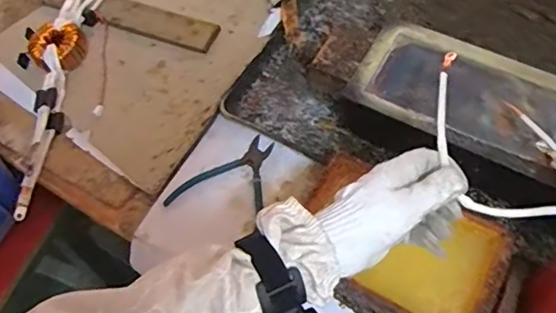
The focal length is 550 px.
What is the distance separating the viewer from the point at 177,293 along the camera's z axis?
0.372 metres

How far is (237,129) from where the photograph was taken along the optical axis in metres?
0.715

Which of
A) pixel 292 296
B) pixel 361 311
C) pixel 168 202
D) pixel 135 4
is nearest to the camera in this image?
pixel 292 296

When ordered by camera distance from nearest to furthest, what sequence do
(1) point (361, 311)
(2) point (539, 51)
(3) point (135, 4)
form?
(1) point (361, 311), (2) point (539, 51), (3) point (135, 4)

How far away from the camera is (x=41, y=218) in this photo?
76.0cm

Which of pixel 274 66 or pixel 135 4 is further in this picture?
pixel 135 4

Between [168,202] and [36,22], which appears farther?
[36,22]

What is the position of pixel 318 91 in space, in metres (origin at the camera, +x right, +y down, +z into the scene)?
(0.054, -0.089, 0.741)

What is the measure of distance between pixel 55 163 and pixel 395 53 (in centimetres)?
47.2

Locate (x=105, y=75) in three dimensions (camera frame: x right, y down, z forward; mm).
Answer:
(-260, -122, 808)

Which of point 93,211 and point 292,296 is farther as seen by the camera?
point 93,211

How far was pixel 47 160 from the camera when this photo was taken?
73.8 cm

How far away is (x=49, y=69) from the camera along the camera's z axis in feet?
2.586

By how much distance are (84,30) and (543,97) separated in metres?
0.655

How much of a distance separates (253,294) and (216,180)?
30.7 centimetres

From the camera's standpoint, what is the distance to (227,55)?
31.92 inches

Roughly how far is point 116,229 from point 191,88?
0.227 m

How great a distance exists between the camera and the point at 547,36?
767 millimetres

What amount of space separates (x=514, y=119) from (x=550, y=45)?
0.223 m

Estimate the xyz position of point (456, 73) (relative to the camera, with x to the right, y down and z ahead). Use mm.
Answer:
(205, -98, 636)

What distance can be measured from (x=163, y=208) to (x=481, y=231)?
0.363m

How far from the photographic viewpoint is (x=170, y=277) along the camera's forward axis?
14.63 inches

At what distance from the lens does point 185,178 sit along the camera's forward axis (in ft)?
2.261
